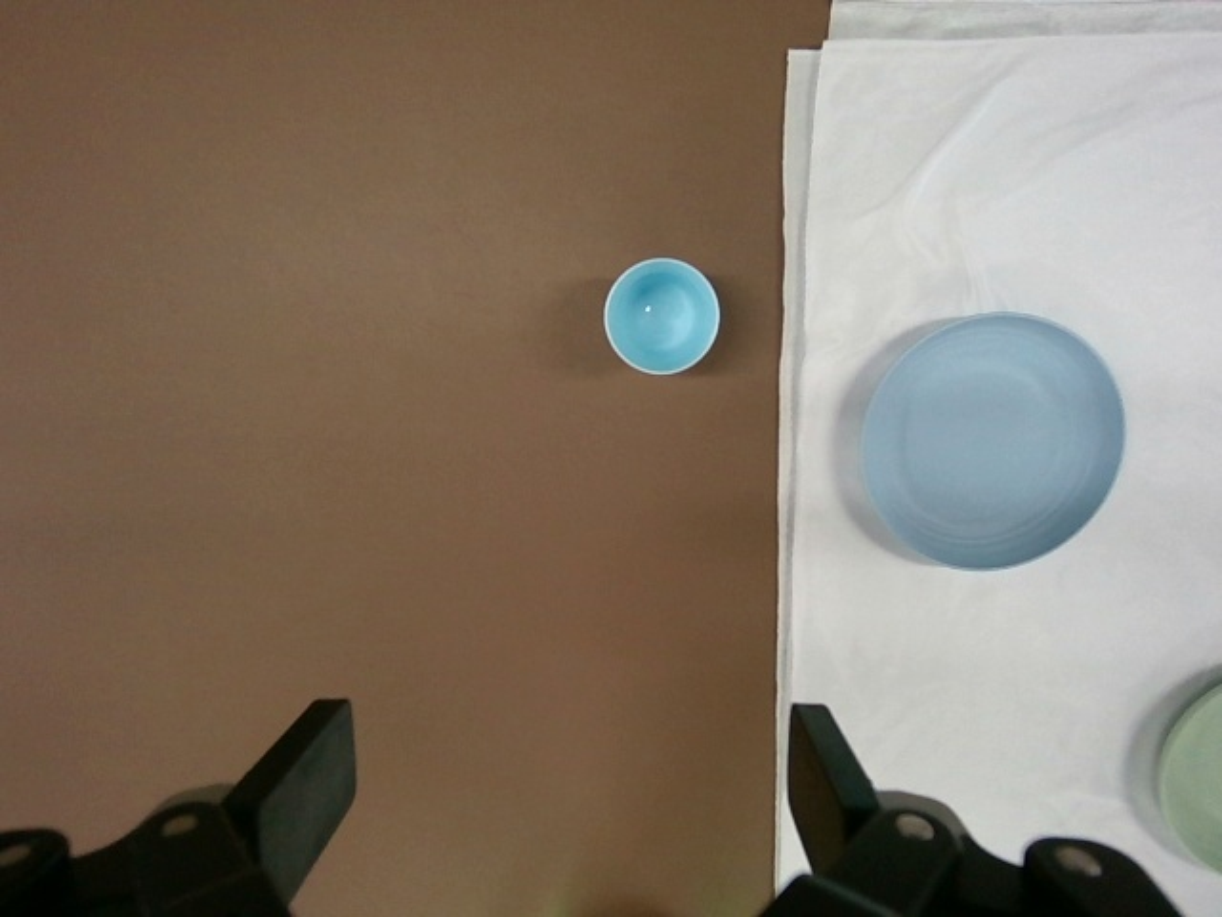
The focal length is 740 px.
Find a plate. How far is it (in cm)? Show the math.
Position in the image: (991, 438)
Edge pixels: (858, 441), (1123, 441)
Span in the image = 1123 - 858 = 265 px
Actual span ≈ 20.2 cm
Depth = focal length · actual span / span in the image = 740 · 20.2 / 265 = 56.4 cm
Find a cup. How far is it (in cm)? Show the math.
Position in the image: (663, 316)
Edge pixels: (662, 258), (662, 375)
Span in the image = 375 - 258 = 117 px
Actual span ≈ 8.4 cm
Depth = focal length · actual span / span in the image = 740 · 8.4 / 117 = 53.1 cm
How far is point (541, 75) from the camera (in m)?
0.548
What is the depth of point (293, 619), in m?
0.636
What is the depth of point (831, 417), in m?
0.585
